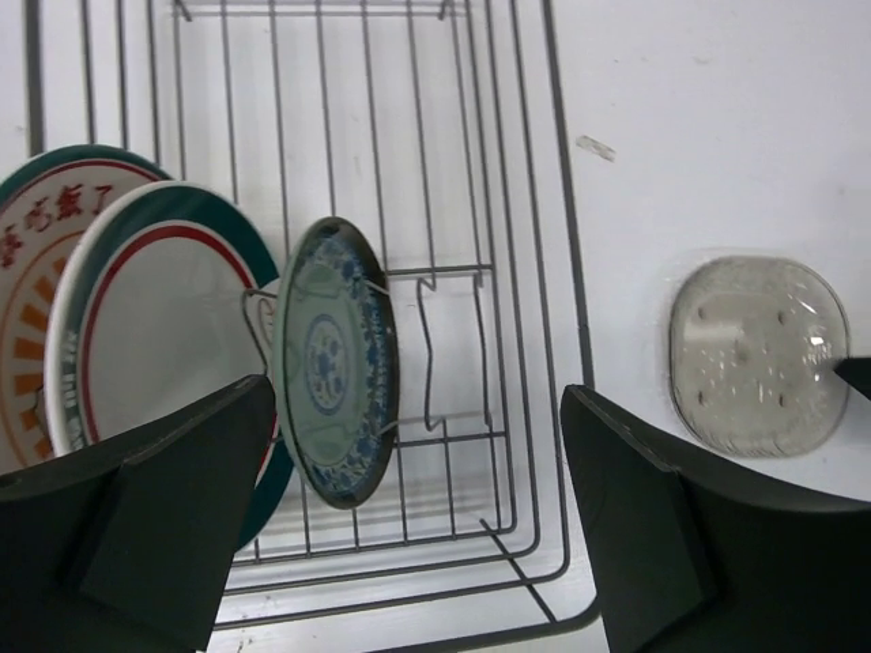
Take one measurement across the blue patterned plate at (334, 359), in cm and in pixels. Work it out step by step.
Physical span ≈ 14.5 cm
Opposite edges: (336, 218), (336, 508)
Span in the image = 508 - 218 = 290 px
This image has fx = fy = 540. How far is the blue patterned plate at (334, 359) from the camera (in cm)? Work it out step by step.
Depth = focal length · physical span / span in the image = 540 · 14.5 / 290 = 27.0 cm
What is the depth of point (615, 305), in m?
0.386
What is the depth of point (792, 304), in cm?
40.3
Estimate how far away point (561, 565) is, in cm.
36.6
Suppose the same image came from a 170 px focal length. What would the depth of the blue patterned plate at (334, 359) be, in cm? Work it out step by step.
Depth = focal length · physical span / span in the image = 170 · 14.5 / 290 = 8.5 cm
